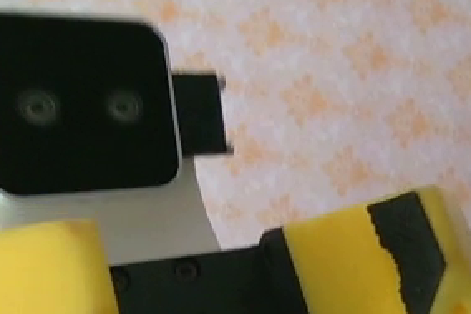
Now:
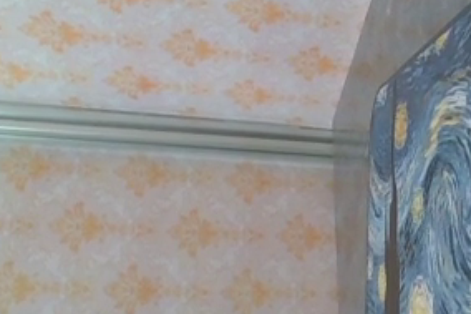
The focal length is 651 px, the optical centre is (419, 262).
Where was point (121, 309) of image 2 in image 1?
[355, 71]
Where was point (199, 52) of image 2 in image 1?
out of view
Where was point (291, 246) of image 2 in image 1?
out of view
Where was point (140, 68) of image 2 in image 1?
out of view
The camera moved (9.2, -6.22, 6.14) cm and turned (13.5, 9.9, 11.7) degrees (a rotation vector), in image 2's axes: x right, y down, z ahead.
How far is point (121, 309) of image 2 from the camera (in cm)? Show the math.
Same point in image 1: (355, 71)
Lens distortion: small
Without the rotation = (355, 71) rotated by (-13.5, -9.9, -11.7) degrees = (221, 253)
Parallax in x = 221 - 121 = 100 px
Pixels from centre = 221 - 419 = -198 px
Depth = (focal length * move right - pixels from centre * move ahead) / parallax = (651 * 9.2 - (-198) * 6.14) / 100 = (5989.2 - (-1215.72)) / 100 = 7204.92 / 100 = 72.0 cm
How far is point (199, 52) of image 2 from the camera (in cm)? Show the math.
Same point in image 1: out of view, so can't triangulate
Depth by eye ≈ 66.1 cm
